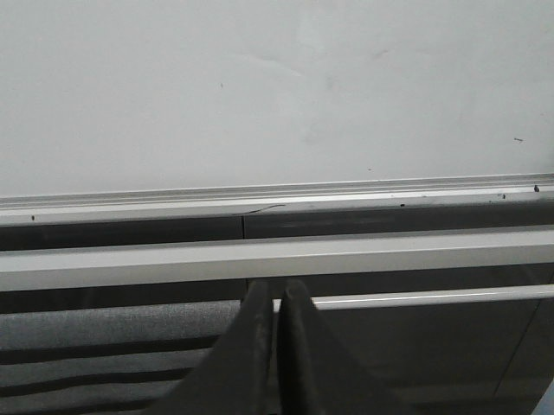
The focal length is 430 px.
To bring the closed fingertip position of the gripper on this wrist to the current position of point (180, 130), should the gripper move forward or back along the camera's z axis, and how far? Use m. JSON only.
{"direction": "forward", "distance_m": 0.113}

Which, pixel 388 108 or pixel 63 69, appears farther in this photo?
pixel 388 108

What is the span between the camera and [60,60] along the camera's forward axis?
205mm

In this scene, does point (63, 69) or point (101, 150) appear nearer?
point (63, 69)

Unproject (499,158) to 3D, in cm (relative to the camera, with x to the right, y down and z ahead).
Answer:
(13.1, -1.9, 25.3)

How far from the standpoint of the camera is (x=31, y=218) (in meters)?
0.252

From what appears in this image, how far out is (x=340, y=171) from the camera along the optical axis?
25.1 centimetres

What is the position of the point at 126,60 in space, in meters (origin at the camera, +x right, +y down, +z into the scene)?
(-0.072, -0.062, 0.207)

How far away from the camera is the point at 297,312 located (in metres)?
0.093

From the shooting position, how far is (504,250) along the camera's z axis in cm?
29.3

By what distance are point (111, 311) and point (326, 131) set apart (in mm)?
205

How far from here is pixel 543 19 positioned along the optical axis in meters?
0.207

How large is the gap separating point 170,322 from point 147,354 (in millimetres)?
39

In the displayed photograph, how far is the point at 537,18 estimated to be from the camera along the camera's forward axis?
207 millimetres

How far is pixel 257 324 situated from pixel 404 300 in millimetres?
266

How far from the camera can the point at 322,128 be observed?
23.4cm

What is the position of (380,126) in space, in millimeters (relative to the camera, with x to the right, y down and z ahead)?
(57, -35, 236)

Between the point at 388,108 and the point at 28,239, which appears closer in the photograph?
the point at 388,108

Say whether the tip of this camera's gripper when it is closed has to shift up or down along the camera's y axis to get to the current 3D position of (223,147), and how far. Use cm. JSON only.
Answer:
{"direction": "up", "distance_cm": 5.7}

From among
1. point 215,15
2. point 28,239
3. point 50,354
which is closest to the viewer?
point 215,15

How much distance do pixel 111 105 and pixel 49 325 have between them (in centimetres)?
18.7

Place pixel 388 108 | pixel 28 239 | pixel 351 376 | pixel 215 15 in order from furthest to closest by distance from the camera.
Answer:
1. pixel 28 239
2. pixel 388 108
3. pixel 215 15
4. pixel 351 376

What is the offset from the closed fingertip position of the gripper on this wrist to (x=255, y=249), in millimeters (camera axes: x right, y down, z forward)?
(-14, 7, 169)

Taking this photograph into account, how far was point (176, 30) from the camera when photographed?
20.0cm

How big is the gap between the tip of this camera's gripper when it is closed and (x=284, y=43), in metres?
0.137

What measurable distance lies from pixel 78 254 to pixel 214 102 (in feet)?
0.469

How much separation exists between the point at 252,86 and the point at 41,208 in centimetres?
14.5
